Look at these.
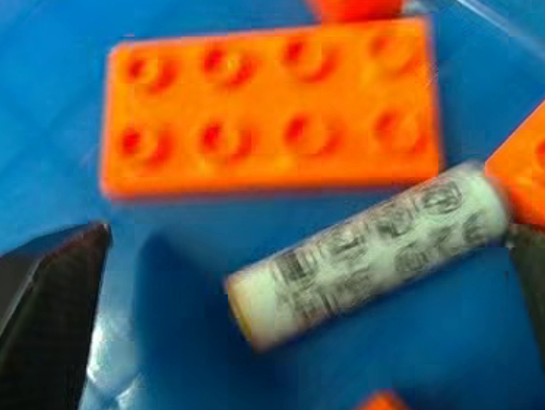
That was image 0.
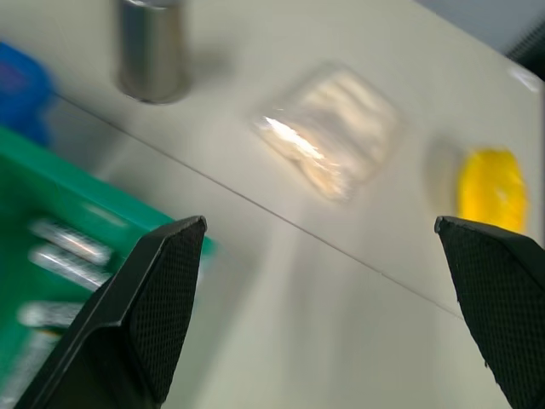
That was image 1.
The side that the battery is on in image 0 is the right.
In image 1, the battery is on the left.
